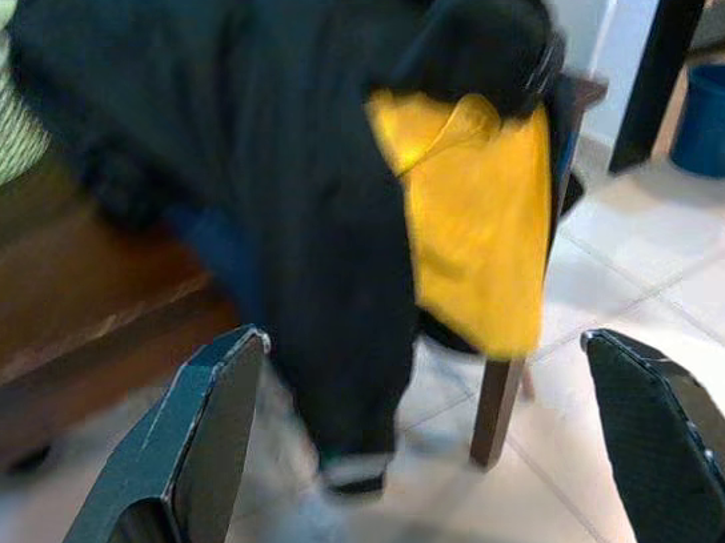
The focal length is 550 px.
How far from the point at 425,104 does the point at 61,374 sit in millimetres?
262

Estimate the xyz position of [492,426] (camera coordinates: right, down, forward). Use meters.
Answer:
(0.206, 0.246, 0.852)

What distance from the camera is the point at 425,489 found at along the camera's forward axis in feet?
3.057

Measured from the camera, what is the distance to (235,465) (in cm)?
9.5

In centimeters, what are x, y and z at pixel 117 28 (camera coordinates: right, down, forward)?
(-13.8, -13.8, 31.6)

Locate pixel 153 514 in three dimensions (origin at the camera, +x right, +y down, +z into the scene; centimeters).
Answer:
(-2.6, 3.0, 6.9)

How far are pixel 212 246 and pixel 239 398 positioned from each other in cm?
22.2

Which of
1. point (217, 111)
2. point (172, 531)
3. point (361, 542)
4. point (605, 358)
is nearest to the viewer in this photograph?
point (172, 531)

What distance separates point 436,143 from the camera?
13.38 inches

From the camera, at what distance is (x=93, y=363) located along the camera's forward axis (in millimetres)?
317

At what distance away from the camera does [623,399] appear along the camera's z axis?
0.307 ft

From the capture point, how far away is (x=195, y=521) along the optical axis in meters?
0.077

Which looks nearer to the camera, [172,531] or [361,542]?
[172,531]

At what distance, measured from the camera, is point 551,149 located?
1.226 ft

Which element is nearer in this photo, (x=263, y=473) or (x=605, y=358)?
(x=605, y=358)

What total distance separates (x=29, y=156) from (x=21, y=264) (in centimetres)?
12.5

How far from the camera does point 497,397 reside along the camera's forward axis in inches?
31.72

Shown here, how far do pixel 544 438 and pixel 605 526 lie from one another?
0.591ft

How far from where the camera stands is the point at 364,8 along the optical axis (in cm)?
33.7

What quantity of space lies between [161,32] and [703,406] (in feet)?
1.057

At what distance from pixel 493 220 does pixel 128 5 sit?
0.258 m

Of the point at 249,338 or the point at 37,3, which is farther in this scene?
the point at 37,3

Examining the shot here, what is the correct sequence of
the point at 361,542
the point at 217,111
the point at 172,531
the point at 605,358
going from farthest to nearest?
1. the point at 361,542
2. the point at 217,111
3. the point at 605,358
4. the point at 172,531
